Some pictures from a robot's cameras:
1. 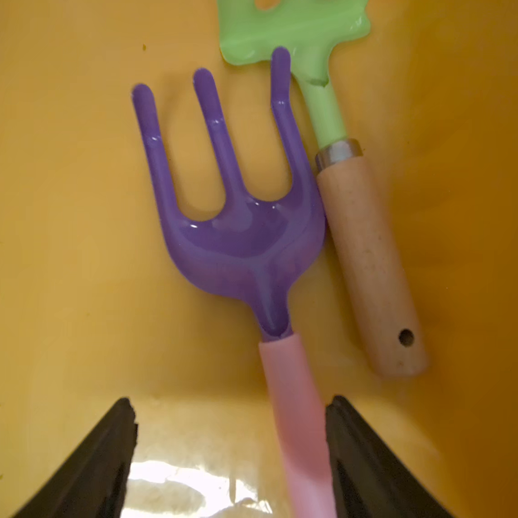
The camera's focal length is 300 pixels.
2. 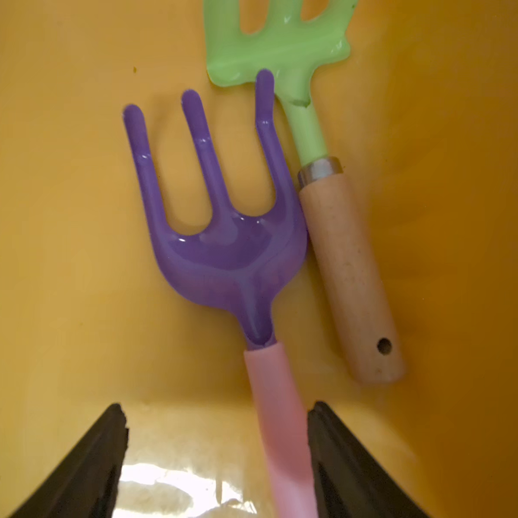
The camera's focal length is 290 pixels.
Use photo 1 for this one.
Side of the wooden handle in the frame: right.
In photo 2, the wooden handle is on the right.
